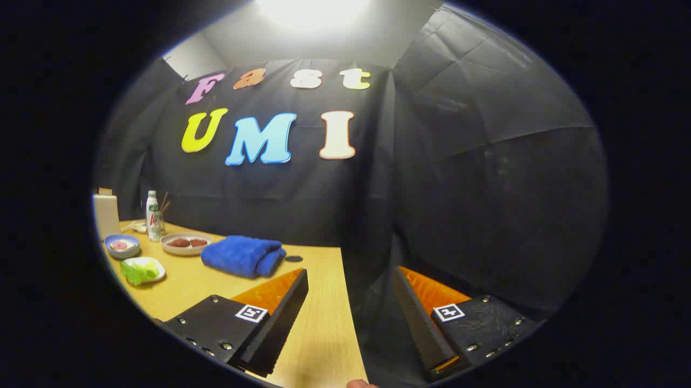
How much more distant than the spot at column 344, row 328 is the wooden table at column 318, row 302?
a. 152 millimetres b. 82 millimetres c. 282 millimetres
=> b.
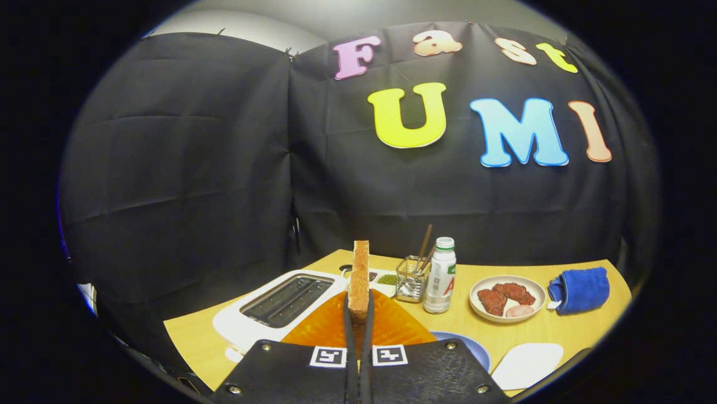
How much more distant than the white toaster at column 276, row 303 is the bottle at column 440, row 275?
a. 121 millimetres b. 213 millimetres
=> a.
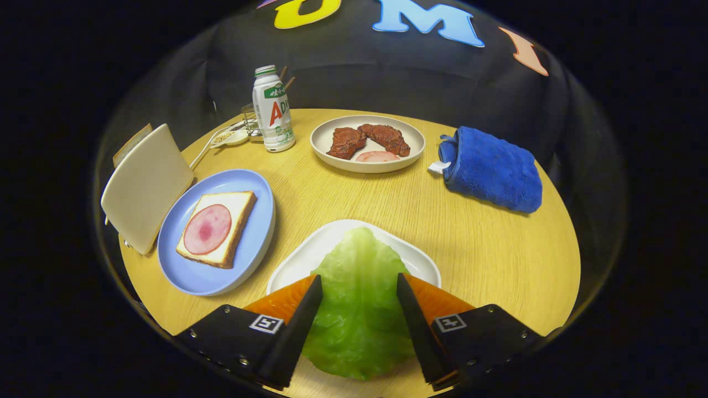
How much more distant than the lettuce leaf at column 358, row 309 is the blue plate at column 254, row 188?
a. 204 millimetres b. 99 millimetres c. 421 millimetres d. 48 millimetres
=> b.
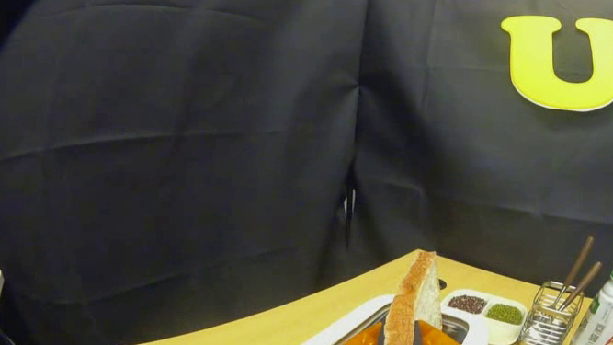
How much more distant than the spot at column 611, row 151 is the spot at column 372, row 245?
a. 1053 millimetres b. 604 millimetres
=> b.
